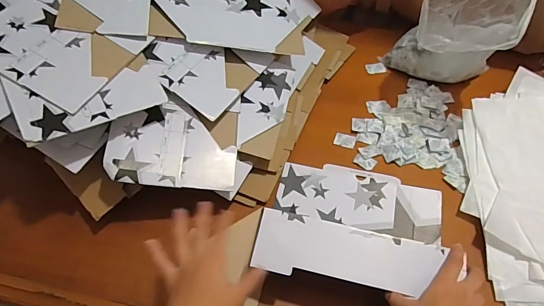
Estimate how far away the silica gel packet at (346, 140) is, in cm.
73.0
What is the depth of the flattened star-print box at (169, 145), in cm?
61.0
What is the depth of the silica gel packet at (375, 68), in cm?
83.9
